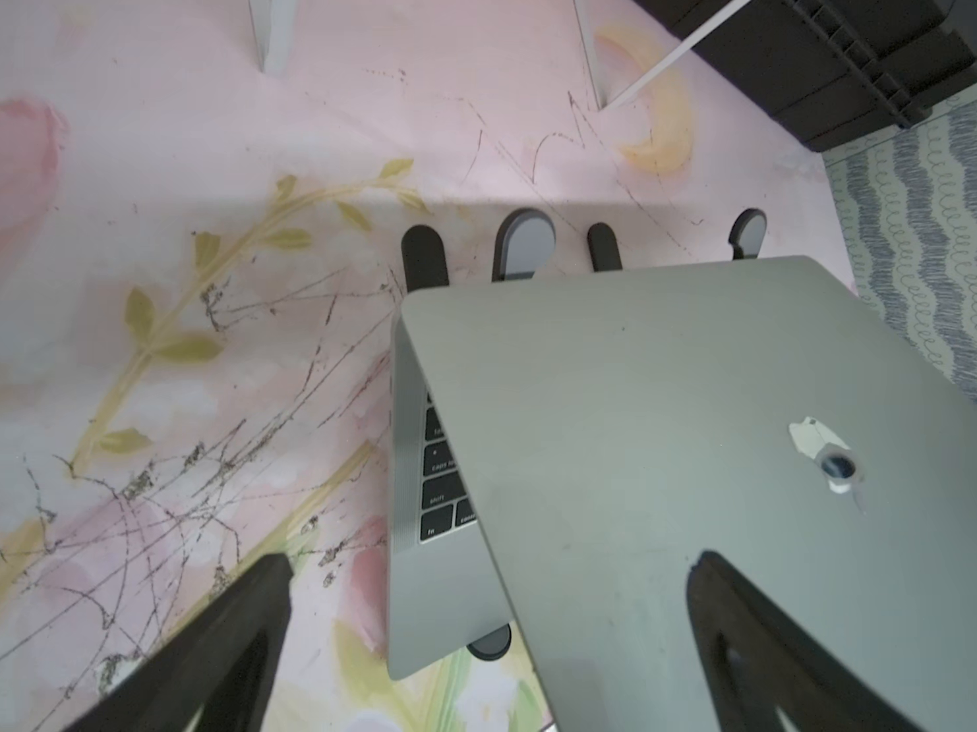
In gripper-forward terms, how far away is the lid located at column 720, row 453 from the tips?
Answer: 6.4cm.
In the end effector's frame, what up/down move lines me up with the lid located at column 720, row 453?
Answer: Down: 2.5cm.
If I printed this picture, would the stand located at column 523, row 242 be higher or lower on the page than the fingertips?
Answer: Higher.
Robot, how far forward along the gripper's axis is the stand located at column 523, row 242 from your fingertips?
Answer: 12.6cm.
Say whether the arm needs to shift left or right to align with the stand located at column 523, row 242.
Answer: Right.
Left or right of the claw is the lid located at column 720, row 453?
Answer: Right.
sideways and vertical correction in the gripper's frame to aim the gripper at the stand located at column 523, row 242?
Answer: Right: 1.4cm; up: 3.1cm.
